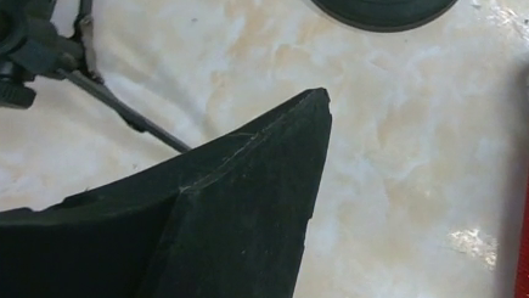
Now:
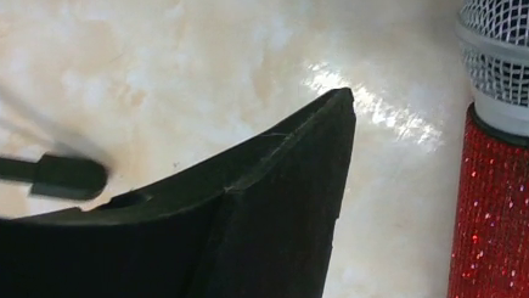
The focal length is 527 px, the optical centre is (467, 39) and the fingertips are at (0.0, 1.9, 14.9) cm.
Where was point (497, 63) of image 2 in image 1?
out of view
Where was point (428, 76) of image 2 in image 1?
[492, 133]
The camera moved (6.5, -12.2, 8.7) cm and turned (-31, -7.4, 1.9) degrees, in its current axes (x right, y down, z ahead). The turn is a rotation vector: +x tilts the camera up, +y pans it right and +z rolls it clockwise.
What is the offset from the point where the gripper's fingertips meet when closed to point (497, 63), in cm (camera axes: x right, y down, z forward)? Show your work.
In image 1: out of view, so can't triangulate
Estimated depth ≈ 14.3 cm
Right of the camera = (x - centre x) × depth / focal length = (497 - 467) × 14.3 / 527 = 0.8 cm
Down from the camera = (y - centre y) × depth / focal length = (63 - 39) × 14.3 / 527 = 0.7 cm
From the fingertips = (right, down, depth) - fingertips = (0.8, 0.7, 14.3) - (0.0, 1.9, 14.9) = (0.8, -1.2, -0.6) cm
If I closed now, would that point be between the fingertips? maybe
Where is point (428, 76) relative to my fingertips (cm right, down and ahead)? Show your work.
In image 1: (492, 133)
Lens distortion: small
Corrected for the turn = (492, 133) rotated by (31, 7.4, -1.9) degrees = (564, -166)
Disparity in y = -166 - 76 = -242 px
Pixels from centre = -166 - 39 = -205 px
Depth = (focal length × move down - pixels from centre × move ahead) / disparity = (527 × (-12.2) - (-205) × 8.7) / (-242) = (-6429.4 - (-1783.5)) / (-242) = -4645.9 / (-242) = 19.2 cm
Right of the camera = (x - centre x) × depth / focal length = (428 - 467) × 19.2 / 527 = -1.4 cm
Down from the camera = (y - centre y) × depth / focal length = (76 - 39) × 19.2 / 527 = 1.3 cm
From the fingertips = (right, down, depth) - fingertips = (-1.4, 1.3, 19.2) - (0.0, 1.9, 14.9) = (-1.4, -0.6, 4.3) cm
If I closed now, would that point be between the fingertips? no
